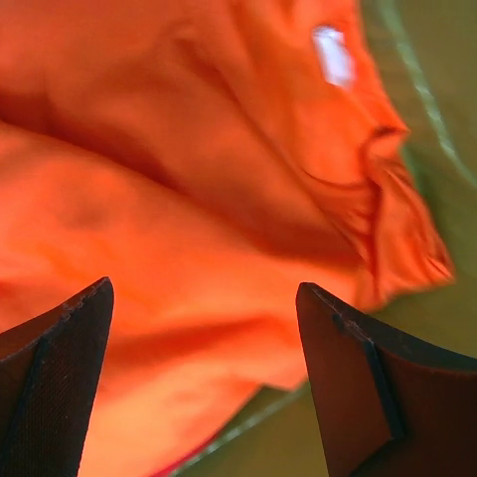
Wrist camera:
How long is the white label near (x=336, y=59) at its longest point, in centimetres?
2.9 centimetres.
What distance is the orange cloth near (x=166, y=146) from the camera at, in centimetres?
17.1 centimetres.
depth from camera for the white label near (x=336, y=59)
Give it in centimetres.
18.1 centimetres.
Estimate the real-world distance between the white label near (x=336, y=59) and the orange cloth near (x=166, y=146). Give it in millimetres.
90 millimetres.
